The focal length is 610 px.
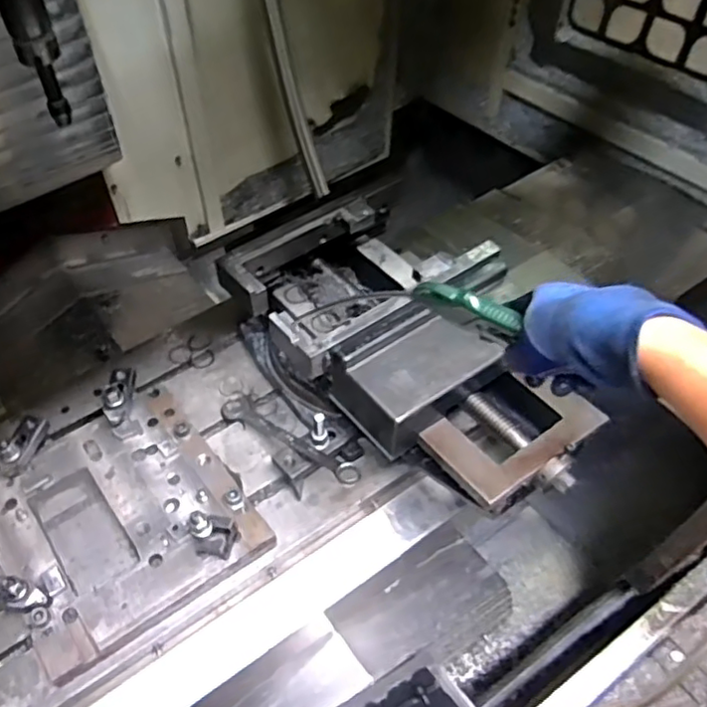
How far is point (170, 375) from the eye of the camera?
3.316 feet

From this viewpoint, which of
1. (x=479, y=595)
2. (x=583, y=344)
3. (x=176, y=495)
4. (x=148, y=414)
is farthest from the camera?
(x=479, y=595)

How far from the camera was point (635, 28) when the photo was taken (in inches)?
55.60

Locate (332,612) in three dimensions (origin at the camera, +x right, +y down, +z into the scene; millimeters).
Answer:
(-34, 412, 919)

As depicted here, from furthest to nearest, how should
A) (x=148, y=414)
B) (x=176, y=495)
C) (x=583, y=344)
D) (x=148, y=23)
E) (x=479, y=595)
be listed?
(x=148, y=23) → (x=479, y=595) → (x=148, y=414) → (x=176, y=495) → (x=583, y=344)

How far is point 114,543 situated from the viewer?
80.7 cm

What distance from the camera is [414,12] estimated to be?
1.682 metres

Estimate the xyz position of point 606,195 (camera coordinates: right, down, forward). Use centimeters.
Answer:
(57.7, -34.9, 157.3)

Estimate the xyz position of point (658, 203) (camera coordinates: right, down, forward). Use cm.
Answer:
(65.9, -31.0, 149.3)

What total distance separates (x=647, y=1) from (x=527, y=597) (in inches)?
46.46

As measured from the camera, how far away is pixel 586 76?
152.5 centimetres

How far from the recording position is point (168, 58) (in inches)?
55.32

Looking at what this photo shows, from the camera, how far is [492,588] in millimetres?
1071

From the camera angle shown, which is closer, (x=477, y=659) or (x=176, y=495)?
(x=176, y=495)

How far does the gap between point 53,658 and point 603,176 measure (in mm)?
1500

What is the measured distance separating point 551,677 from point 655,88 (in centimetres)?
118.4

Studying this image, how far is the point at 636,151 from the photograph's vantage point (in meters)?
1.494

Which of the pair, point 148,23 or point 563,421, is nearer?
point 563,421

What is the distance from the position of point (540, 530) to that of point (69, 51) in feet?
4.297

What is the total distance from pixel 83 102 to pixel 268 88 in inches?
19.39

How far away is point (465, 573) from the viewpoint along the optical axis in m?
1.079

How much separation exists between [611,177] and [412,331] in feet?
3.086
